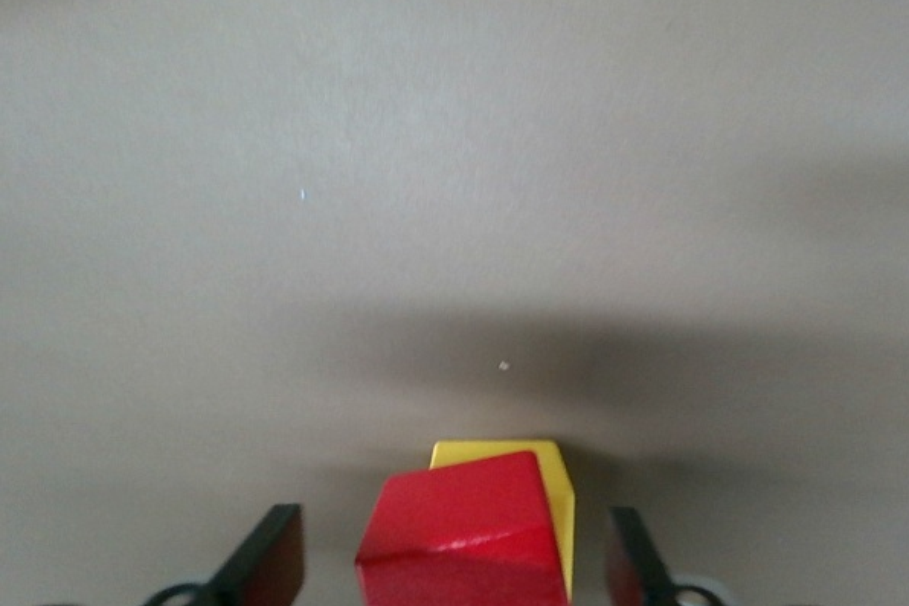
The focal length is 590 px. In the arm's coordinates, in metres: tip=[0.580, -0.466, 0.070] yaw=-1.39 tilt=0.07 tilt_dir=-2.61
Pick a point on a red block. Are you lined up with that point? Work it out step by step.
Red block: at (459, 570)
Going straight down, the gripper lands at: (455, 526)
Gap right in the image: about 0.001 m
Gap up in the image: about -0.005 m
Image right, in the arm's axes = (cos(yaw), sin(yaw)) = (cos(-1.39), sin(-1.39)) = (0.180, -0.984)
Image up, in the arm's axes = (-sin(yaw), cos(yaw)) = (0.984, 0.180)
Move = gap right * image right + gap up * image up = 0.001 * (0.180, -0.984) + (-0.005) * (0.984, 0.180) = (-0.005, -0.002) m
Goal = tip + move = (0.580, -0.466) + (-0.005, -0.002) = (0.575, -0.468) m
Distance to move = sqrt((-0.005)^2 + (-0.002)^2) = 0.005 m
Lined up (within 0.02 m)? 0.005 < 0.02, so yes
